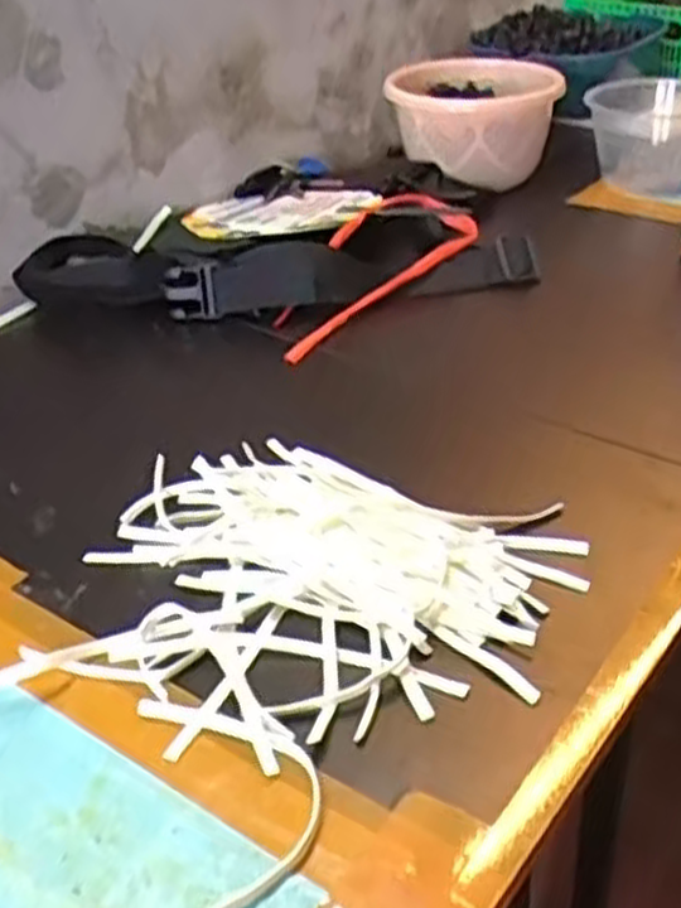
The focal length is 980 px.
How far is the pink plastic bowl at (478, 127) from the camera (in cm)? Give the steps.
Edges: (383, 90), (566, 90)
Physical size ≈ 19.0 cm
Size in the image = 566 − 383 = 183 px
Depth = focal length × physical size / size in the image = 980 × 19.0 / 183 = 101.7 cm
